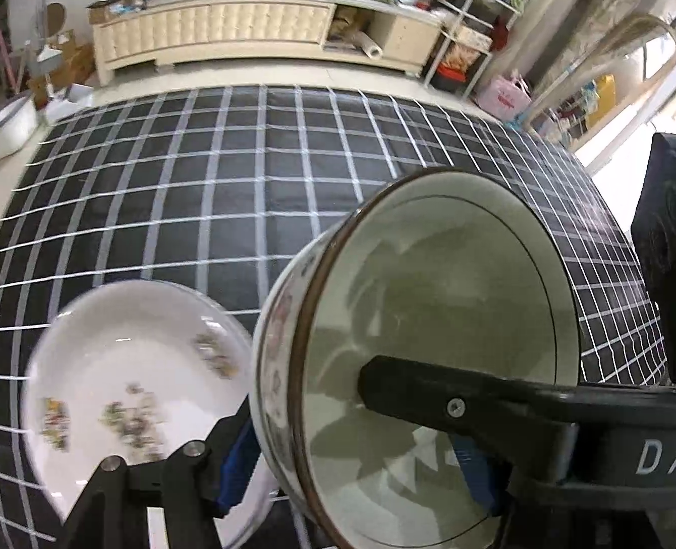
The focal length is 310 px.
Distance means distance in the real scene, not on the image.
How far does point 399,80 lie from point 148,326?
170.8cm

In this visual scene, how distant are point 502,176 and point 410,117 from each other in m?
0.164

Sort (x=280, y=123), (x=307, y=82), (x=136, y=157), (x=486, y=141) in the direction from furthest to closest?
(x=307, y=82) → (x=486, y=141) → (x=280, y=123) → (x=136, y=157)

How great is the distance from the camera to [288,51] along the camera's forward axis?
3.957 feet

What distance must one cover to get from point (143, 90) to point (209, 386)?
1.439 metres

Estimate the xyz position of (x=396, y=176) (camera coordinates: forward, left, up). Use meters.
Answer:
(0.336, -0.066, 0.113)

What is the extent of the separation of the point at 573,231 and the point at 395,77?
1.444m

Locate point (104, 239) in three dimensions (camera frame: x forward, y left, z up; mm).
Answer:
(220, 211, 37)

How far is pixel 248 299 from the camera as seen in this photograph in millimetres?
228

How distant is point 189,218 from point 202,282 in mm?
67

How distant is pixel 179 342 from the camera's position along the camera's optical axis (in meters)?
0.173

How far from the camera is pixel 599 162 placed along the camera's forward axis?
134.6cm

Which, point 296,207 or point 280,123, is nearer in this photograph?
point 296,207

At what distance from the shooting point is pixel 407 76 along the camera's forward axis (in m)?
1.479

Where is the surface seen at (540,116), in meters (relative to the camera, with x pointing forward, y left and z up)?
(1.558, -1.330, 1.116)

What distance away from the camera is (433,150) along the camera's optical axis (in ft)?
1.259

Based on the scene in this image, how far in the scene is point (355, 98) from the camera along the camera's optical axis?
408 millimetres

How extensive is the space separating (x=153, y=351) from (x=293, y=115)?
1.035 ft

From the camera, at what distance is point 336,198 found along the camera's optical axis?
0.296m

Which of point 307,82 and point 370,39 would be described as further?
point 370,39

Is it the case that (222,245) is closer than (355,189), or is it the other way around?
(222,245)

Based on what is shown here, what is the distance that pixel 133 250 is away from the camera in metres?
0.223

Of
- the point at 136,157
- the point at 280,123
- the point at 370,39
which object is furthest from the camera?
the point at 370,39
